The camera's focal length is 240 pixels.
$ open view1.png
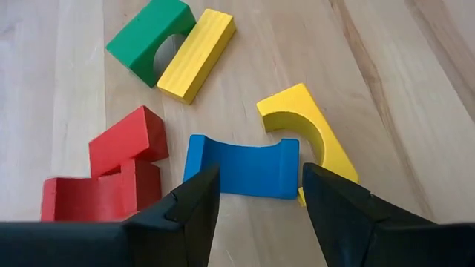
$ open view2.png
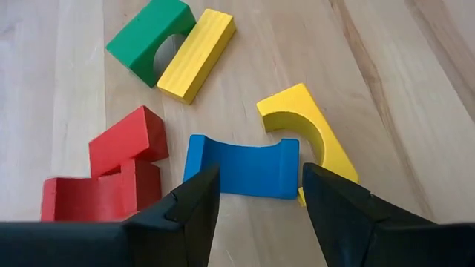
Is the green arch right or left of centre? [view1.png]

left

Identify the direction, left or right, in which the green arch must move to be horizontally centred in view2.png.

right

